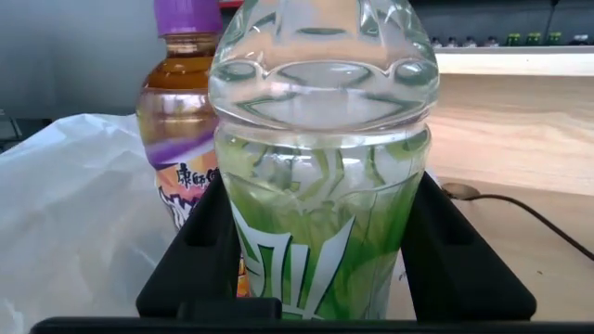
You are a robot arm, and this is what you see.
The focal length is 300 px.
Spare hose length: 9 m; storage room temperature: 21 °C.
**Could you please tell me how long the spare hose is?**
It is 9 m.

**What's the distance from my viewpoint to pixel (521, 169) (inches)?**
16.2

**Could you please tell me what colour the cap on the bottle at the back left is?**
The cap is purple.

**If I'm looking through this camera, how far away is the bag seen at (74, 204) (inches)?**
8.3

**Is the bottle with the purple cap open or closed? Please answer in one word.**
Closed.

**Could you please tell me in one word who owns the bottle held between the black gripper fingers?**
Unknown.

